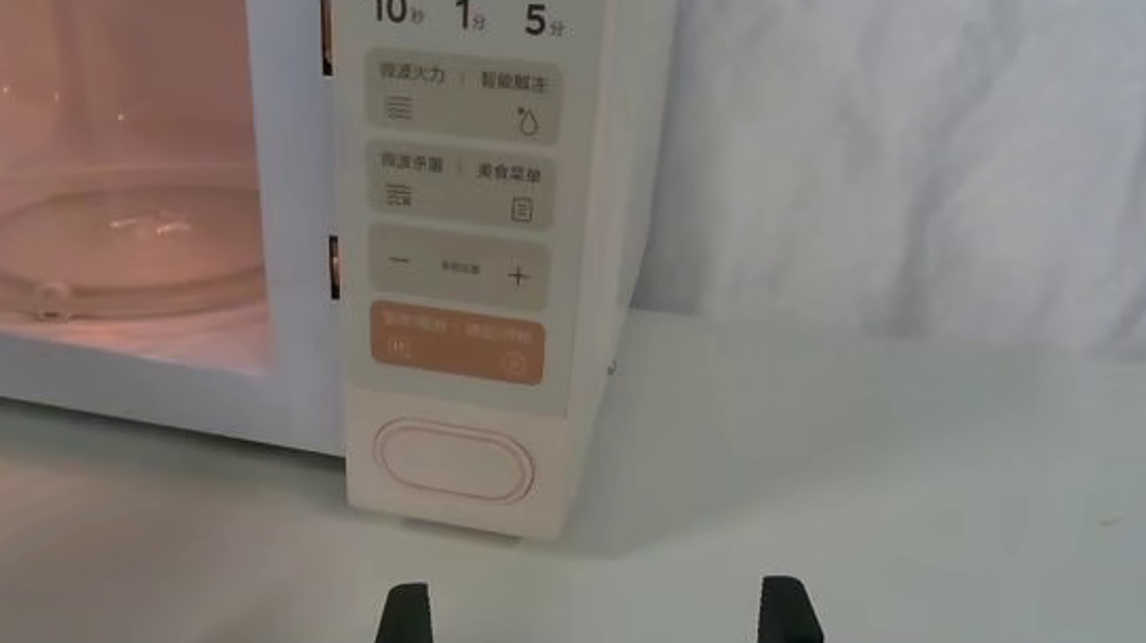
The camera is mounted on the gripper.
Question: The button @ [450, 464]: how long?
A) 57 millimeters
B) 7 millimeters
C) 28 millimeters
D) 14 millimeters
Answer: A)

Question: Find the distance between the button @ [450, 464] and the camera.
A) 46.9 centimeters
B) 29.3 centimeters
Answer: B)

